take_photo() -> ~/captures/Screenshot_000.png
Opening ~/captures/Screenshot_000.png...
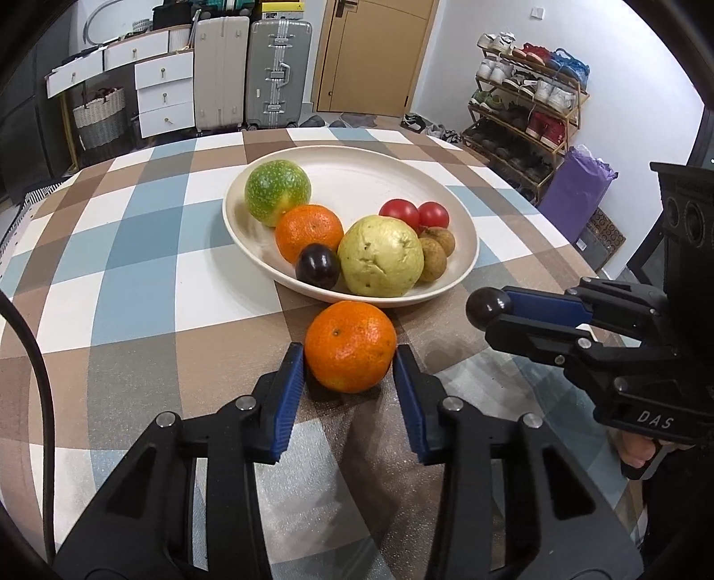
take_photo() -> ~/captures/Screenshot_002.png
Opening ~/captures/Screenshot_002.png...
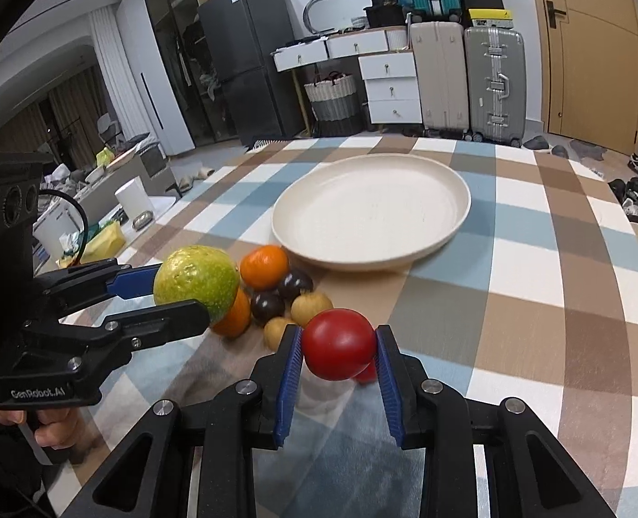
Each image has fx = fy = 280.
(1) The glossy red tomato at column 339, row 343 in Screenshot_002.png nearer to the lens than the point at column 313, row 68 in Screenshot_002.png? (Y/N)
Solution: Y
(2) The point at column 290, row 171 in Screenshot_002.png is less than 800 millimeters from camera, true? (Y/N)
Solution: Y
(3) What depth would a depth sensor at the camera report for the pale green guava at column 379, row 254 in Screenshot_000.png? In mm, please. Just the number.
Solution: 156
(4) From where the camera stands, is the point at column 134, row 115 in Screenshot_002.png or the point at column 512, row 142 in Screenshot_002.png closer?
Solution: point at column 512, row 142 in Screenshot_002.png
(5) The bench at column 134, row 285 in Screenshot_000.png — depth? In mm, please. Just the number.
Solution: 163
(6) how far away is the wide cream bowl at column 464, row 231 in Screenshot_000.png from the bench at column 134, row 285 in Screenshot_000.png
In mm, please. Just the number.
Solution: 287
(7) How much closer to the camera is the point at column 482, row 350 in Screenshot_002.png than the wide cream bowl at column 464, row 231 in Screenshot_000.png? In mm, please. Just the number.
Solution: 89
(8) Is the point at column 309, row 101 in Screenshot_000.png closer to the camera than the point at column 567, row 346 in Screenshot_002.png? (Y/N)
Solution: N
